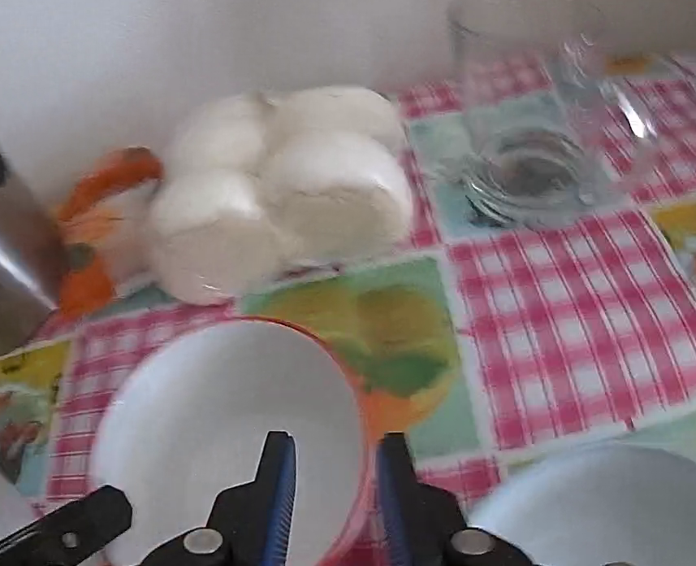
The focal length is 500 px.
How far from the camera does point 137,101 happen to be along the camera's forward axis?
0.403 metres

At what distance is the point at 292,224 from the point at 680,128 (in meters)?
0.283

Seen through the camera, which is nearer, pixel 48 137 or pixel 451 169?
pixel 451 169

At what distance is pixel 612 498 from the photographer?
13.4 centimetres

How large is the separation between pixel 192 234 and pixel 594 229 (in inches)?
8.56

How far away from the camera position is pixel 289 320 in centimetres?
26.5

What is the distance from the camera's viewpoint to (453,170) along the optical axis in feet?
1.038

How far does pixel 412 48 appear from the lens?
39.8 cm

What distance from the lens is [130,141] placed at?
1.419 ft

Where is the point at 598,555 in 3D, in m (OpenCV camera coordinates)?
(0.086, 0.090, 0.135)

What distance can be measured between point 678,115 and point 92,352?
17.47 inches

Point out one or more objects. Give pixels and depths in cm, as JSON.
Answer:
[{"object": "counter", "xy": [564, 303], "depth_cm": 23.0}, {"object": "pale blue bowl", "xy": [689, 544], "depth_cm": 11.9}]

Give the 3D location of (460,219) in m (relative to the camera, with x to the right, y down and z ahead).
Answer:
(0.066, -0.038, 0.287)

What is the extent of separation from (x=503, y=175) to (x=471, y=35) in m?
0.087

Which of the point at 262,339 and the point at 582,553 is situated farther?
the point at 262,339

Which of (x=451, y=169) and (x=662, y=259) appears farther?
(x=451, y=169)

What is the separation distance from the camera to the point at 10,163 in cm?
41.9

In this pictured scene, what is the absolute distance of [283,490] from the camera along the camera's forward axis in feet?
0.300
